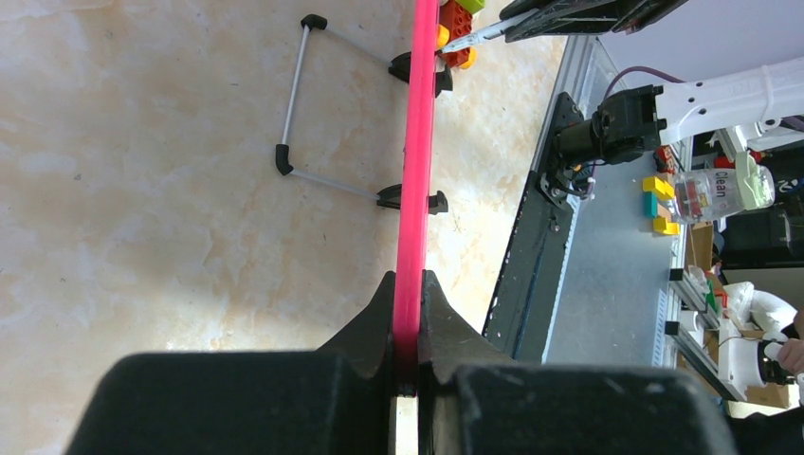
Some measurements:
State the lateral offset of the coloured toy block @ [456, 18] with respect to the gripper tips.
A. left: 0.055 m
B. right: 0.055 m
B.
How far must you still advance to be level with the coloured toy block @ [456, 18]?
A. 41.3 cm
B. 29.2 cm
A.
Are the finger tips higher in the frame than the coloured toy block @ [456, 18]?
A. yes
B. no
B.
